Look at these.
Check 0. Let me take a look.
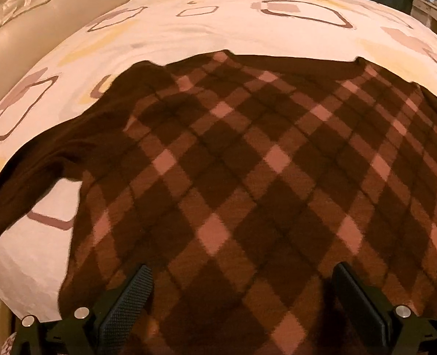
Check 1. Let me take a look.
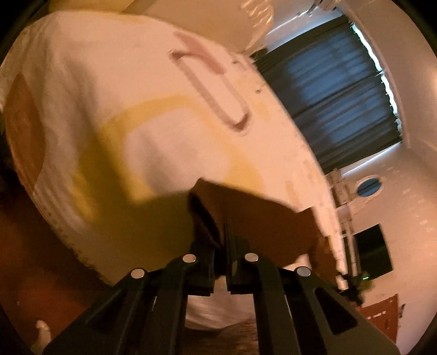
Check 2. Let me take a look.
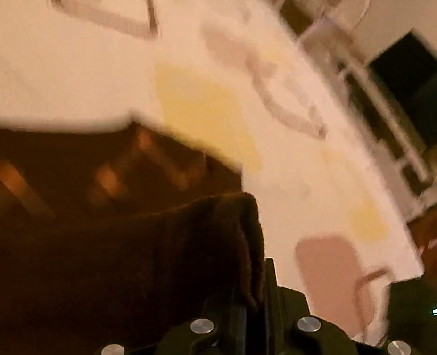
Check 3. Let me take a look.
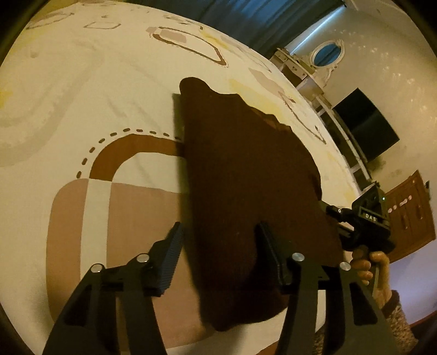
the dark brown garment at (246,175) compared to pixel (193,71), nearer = The dark brown garment at (246,175).
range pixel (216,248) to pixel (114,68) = 25.7 cm.
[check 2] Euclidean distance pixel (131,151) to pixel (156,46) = 23.8 cm.
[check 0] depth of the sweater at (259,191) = 14.8 cm.
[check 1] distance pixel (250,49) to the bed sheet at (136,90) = 156.4 cm.
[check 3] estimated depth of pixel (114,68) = 15.8 cm.
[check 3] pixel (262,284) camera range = 9.1 cm.
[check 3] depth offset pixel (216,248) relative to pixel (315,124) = -55.3 cm.
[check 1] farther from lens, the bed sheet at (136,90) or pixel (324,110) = Pixel (324,110).
